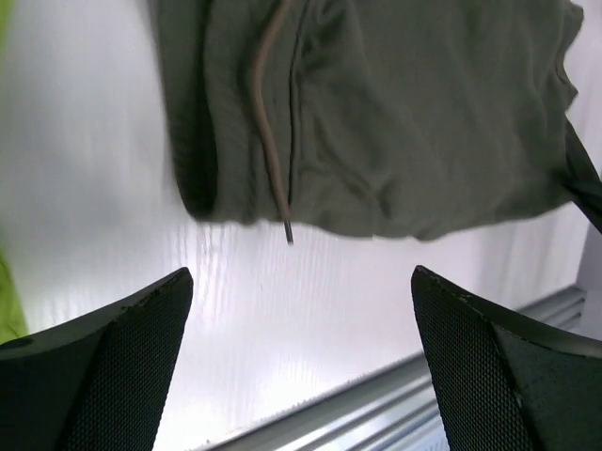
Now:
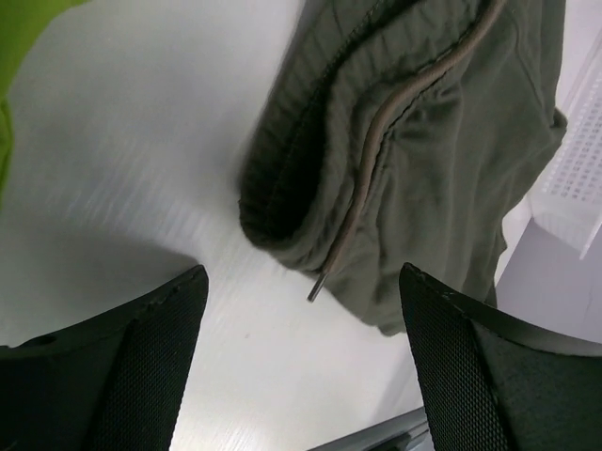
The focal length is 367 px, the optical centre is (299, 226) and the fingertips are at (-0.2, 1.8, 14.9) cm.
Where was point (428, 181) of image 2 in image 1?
[357, 96]
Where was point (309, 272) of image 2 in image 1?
[274, 221]
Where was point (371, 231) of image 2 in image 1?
[316, 167]
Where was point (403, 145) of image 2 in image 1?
[312, 78]
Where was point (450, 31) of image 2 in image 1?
out of view
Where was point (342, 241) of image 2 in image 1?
[277, 189]
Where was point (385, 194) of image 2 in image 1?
[317, 129]
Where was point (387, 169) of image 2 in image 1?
[304, 107]
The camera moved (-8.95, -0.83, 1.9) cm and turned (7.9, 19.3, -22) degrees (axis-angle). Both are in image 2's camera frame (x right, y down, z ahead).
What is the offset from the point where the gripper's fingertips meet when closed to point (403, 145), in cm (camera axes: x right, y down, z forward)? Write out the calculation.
In image 1: (312, 78)
Lens distortion: small
With the camera's turn undone = (312, 78) rotated by (-7.9, -19.3, 22) degrees = (235, 123)
Shift in x = 235 - 403 = -168 px
Pixels from centre = 235 - 299 = -64 px
Depth = (focal length · move right - pixels from centre · move ahead) / shift = (367 · (-8.95) - (-64) · 1.9) / (-168) = (-3284.65 - (-121.6)) / (-168) = -3163.05 / (-168) = 18.8 cm
Right of the camera = (x - centre x) · depth / focal length = (403 - 299) · 18.8 / 367 = 5.3 cm
Down from the camera = (y - centre y) · depth / focal length = (145 - 226) · 18.8 / 367 = -4.1 cm
Offset = (right, down, depth) - fingertips = (5.3, -4.1, 18.8) - (-0.2, 1.8, 14.9) = (5.5, -5.9, 3.9) cm
Is that point where the fingertips would close? no
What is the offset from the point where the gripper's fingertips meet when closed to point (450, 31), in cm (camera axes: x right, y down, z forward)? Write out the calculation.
In image 1: out of view, so can't triangulate
Estimated depth ≈ 18.3 cm
Right of the camera = (x - centre x) · depth / focal length = (450 - 299) · 18.3 / 367 = 7.5 cm
Down from the camera = (y - centre y) · depth / focal length = (31 - 226) · 18.3 / 367 = -9.7 cm
Offset = (right, down, depth) - fingertips = (7.5, -9.7, 18.3) - (-0.2, 1.8, 14.9) = (7.7, -11.5, 3.4) cm
Is that point where the fingertips would close? no
